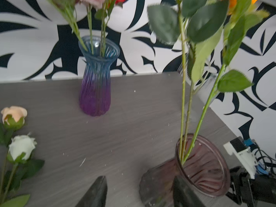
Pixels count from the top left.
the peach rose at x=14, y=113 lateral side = Left
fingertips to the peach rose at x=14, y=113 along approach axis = 245 millimeters
